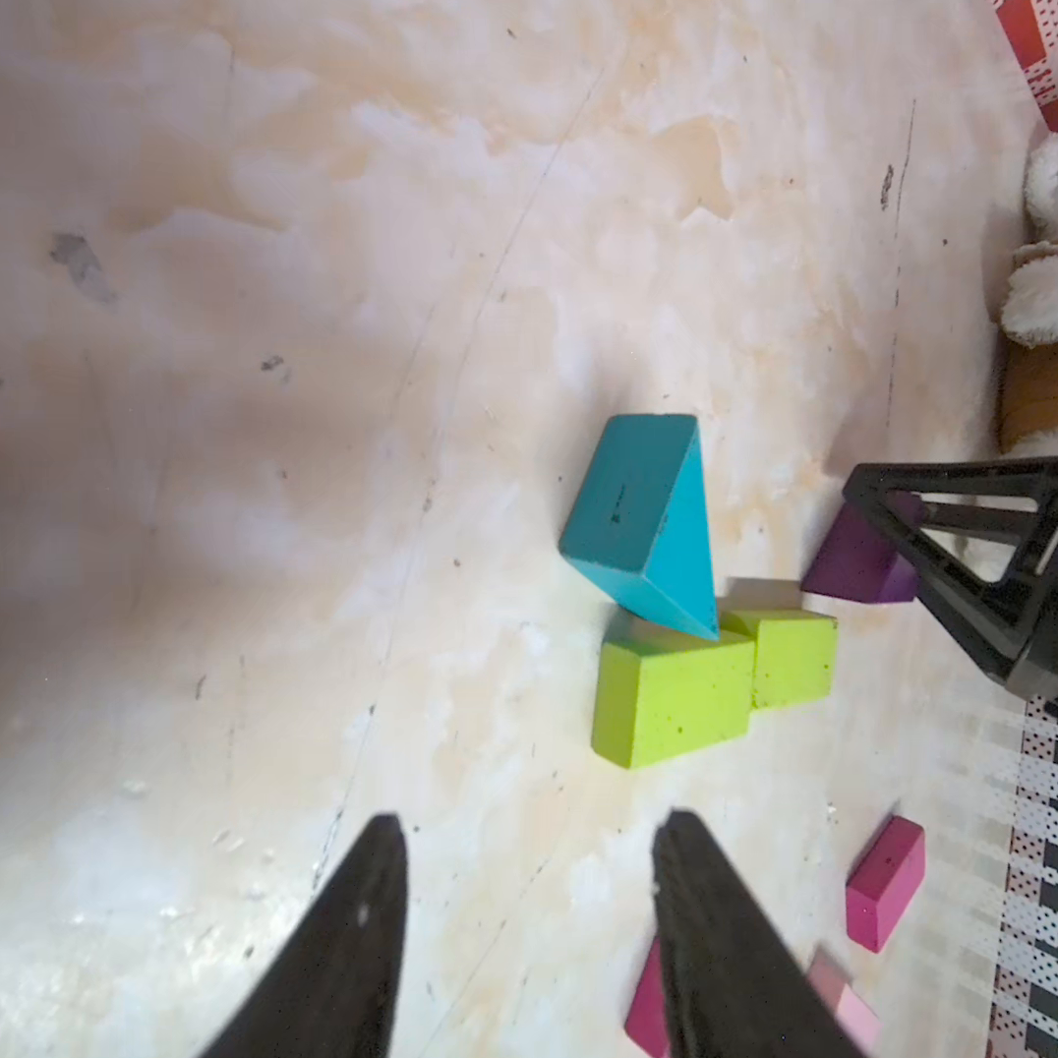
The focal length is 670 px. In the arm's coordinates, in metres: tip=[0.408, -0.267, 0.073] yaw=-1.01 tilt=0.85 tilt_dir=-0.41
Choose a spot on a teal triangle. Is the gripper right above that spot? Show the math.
Teal triangle: at (645, 514)
Spot straight below the gripper: (338, 732)
Gap right in the picture: about 0.066 m
Gap up in the picture: about 0.040 m
Picture right, in the arm's axes = (cos(yaw), sin(yaw)) = (cos(-1.01), sin(-1.01)) = (0.532, -0.847)
Picture up, in the arm's axes = (-sin(yaw), cos(yaw)) = (0.847, 0.532)
Move = gap right * picture right + gap up * picture up = 0.066 * (0.532, -0.847) + 0.040 * (0.847, 0.532) = (0.069, -0.035) m
Goal = tip + move = (0.408, -0.267) + (0.069, -0.035) = (0.477, -0.302) m
Length of the move = sqrt(0.069^2 + (-0.035)^2) = 0.077 m
Lined up (within 0.02 m)? 0.077 >= 0.02, so no
